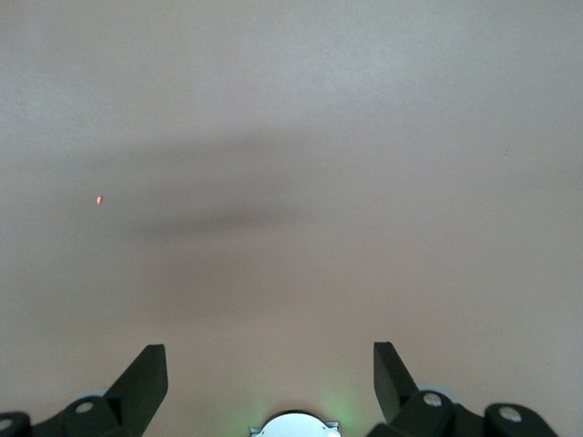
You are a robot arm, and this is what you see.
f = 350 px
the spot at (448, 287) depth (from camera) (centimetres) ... 62.4
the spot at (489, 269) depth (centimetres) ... 61.3
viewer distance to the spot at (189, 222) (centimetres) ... 58.4
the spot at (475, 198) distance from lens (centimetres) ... 57.3
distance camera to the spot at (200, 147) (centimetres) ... 54.5
